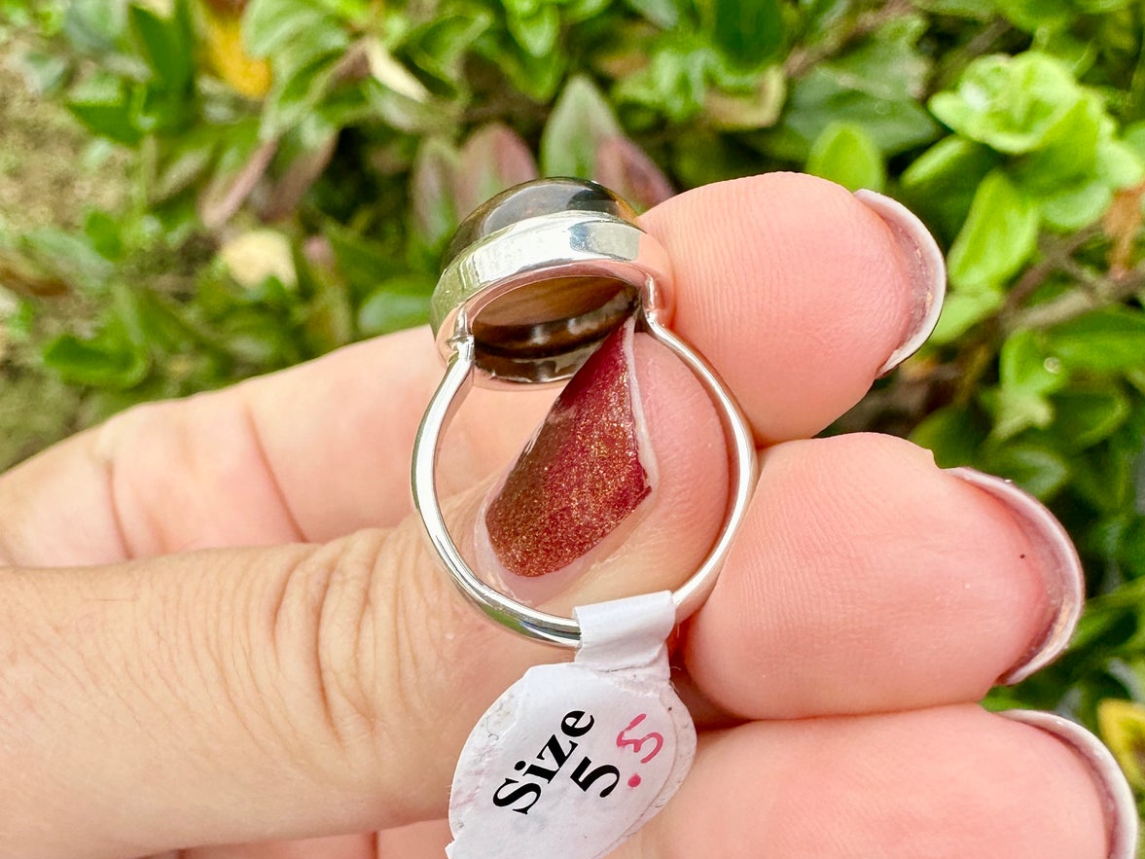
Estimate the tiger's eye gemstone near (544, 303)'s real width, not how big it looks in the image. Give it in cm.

1.2 cm

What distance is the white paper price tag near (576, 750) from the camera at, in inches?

3.7 in

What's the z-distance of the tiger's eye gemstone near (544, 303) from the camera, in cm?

9.9 cm

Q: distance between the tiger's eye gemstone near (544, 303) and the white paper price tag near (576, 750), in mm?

25 mm

